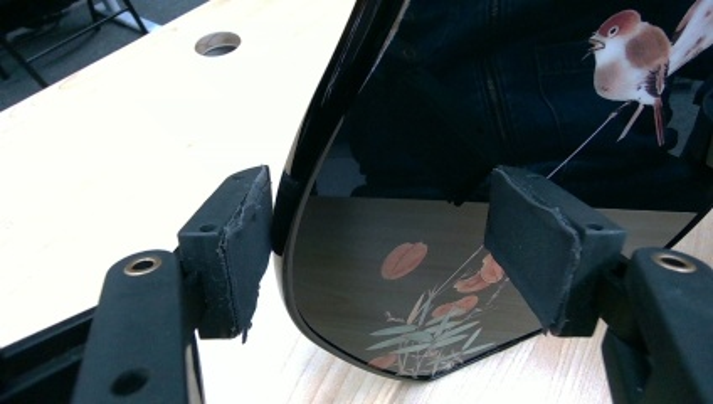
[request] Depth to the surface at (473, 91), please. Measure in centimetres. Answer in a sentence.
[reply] The camera sees the surface at (473, 91) at a depth of 9.3 centimetres.
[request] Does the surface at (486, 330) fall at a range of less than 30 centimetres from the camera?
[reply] Yes
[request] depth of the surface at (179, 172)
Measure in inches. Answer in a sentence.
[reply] The distance between the lens and the surface at (179, 172) is 11.2 inches.
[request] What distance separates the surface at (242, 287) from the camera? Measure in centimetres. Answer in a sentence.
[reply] Measured from the camera, the surface at (242, 287) is 8.1 centimetres away.
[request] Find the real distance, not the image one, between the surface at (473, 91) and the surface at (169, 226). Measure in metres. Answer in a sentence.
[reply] Going straight from the surface at (473, 91) to the surface at (169, 226) covers 0.232 metres.
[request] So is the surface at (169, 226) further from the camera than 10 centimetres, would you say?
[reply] Yes
